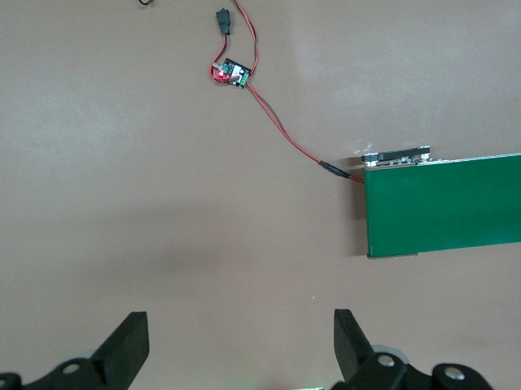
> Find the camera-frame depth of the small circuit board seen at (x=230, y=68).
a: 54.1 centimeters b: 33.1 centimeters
a
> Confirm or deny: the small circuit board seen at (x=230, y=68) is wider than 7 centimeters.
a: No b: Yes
a
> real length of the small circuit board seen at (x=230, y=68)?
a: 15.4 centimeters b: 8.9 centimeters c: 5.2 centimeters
c
